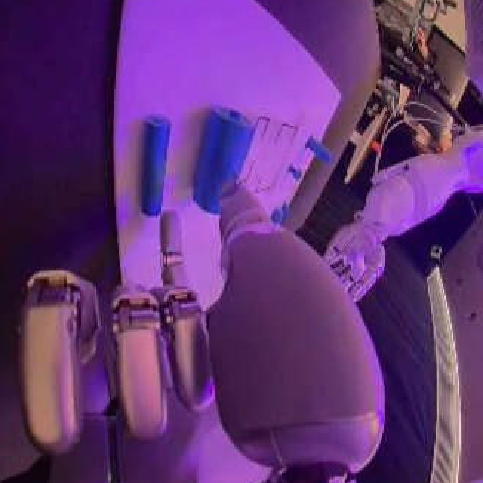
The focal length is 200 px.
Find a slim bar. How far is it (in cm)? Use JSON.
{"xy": [156, 163], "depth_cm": 10.8}
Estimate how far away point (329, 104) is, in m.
0.258
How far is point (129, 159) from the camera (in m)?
0.104
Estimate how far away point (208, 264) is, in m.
0.278
